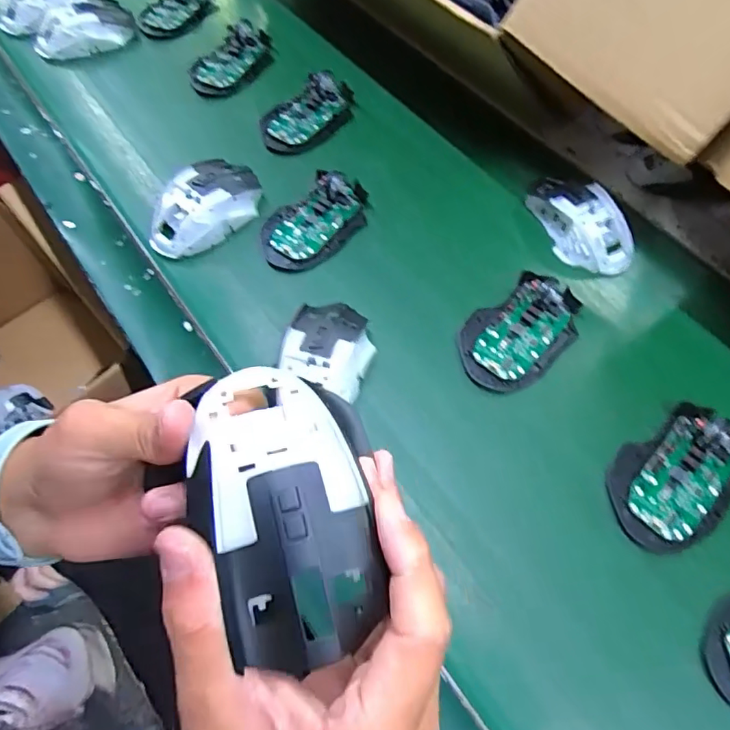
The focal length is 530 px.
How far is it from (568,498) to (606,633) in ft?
0.301

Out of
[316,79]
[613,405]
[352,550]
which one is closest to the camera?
[352,550]

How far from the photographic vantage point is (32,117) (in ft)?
1.917

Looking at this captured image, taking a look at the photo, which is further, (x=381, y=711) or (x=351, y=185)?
(x=351, y=185)

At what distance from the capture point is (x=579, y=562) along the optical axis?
0.377 metres

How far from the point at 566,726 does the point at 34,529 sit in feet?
1.090

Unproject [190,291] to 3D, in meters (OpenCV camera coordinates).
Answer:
(-0.155, -0.065, 0.479)

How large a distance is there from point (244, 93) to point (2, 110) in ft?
0.850

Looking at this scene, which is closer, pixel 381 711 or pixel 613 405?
pixel 381 711

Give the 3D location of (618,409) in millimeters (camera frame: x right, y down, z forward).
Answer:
(199, 35, 418)

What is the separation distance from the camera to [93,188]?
54.0cm

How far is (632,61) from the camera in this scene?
398 millimetres

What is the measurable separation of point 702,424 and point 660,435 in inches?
1.13

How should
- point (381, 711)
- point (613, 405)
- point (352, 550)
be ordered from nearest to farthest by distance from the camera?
point (381, 711), point (352, 550), point (613, 405)

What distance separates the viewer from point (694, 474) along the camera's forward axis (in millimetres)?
379

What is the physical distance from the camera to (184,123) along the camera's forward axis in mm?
606

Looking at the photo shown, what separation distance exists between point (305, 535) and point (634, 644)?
0.290 meters

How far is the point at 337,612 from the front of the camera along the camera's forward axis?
17.8cm

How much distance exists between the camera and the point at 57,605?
388 mm

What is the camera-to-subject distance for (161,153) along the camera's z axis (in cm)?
59.7

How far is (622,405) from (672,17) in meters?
0.278

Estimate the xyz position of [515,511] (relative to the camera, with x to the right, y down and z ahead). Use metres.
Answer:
(0.115, 0.112, 0.405)

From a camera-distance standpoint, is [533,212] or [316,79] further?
[316,79]
